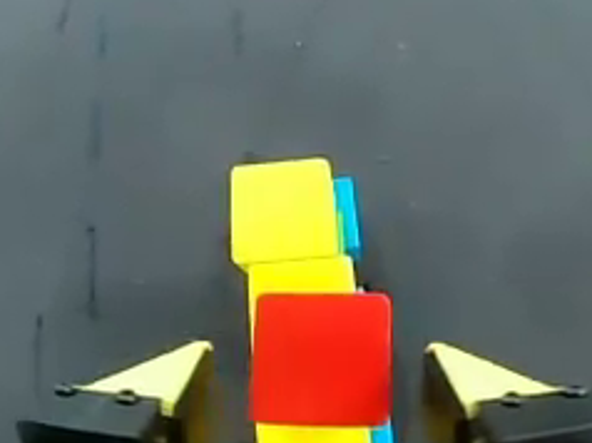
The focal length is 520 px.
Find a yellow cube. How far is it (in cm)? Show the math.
Location: (284, 202)
Endpoints: (230, 217), (337, 207)
Apparent span = √((337 − 230)² + (217 − 207)²) = 107 px
Physical span ≈ 3.2 cm
Depth = focal length × physical span / apparent span = 520 × 3.2 / 107 = 15.6 cm
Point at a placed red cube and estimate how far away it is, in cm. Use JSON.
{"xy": [324, 347], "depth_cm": 10.8}
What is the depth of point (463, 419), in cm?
8.3
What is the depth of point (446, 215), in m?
0.241
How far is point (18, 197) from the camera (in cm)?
25.7
